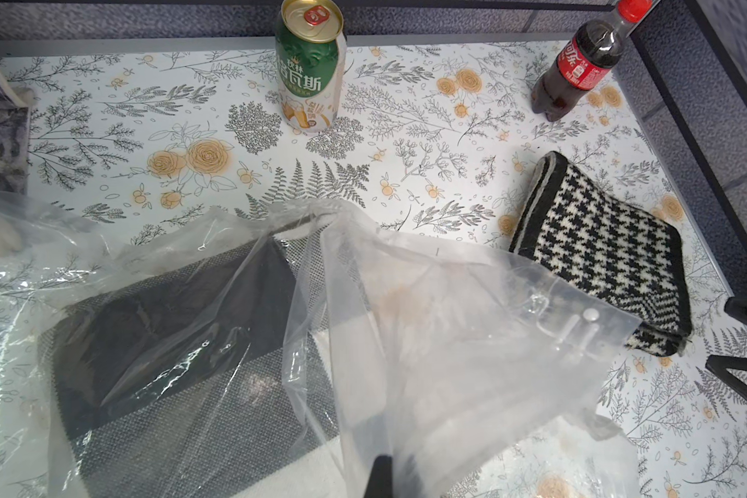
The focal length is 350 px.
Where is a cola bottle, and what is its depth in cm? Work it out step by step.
Location: (590, 53)
Endpoints: (572, 37), (610, 68)
Size in the image = √((610 - 572)² + (68 - 37)²) = 49 px
Physical size ≈ 5.7 cm
Distance from the camera = focal length · physical size / size in the image = 350 · 5.7 / 49 = 40.7 cm
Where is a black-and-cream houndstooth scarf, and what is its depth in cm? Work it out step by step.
Location: (615, 251)
Endpoints: (525, 205), (689, 312)
Size in the image = √((689 - 525)² + (312 - 205)²) = 196 px
Physical size ≈ 24.6 cm
Distance from the camera = focal length · physical size / size in the image = 350 · 24.6 / 196 = 43.9 cm
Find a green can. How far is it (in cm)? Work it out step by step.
Location: (308, 29)
Endpoints: (277, 61), (344, 61)
Size in the image = 344 - 277 = 67 px
Physical size ≈ 6.1 cm
Distance from the camera = focal length · physical size / size in the image = 350 · 6.1 / 67 = 31.9 cm
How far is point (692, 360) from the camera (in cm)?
46.0
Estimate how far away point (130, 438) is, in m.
0.241
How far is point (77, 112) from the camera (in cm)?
34.5
